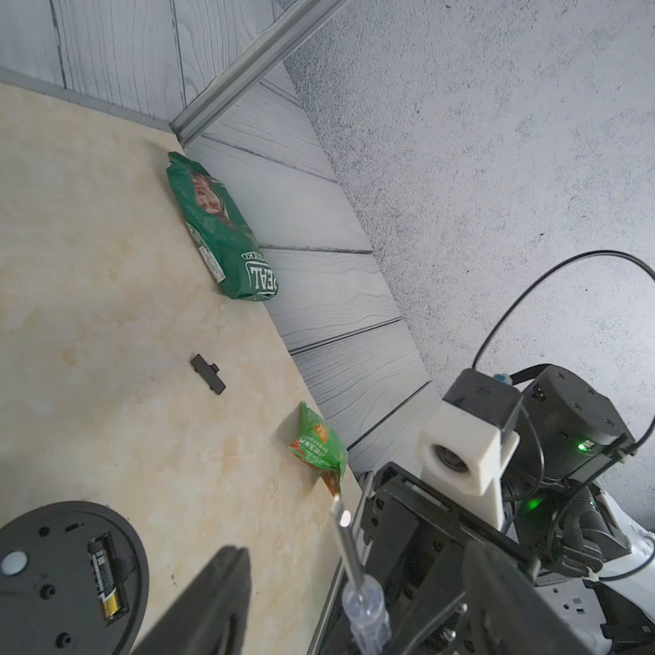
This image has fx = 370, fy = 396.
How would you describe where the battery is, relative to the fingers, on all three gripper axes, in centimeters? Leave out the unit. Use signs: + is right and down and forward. (-17.1, +15.1, +10.3)
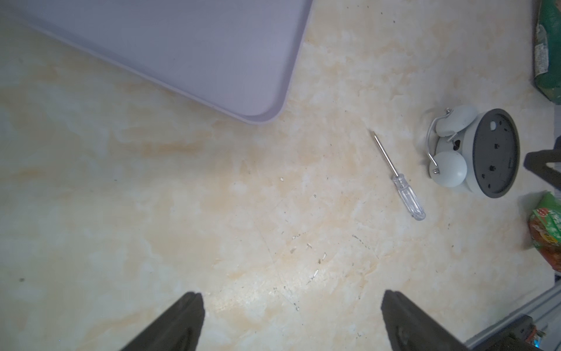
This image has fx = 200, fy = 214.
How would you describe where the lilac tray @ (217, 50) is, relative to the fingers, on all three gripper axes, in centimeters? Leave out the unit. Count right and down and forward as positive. (-6.4, -11.0, +15.3)
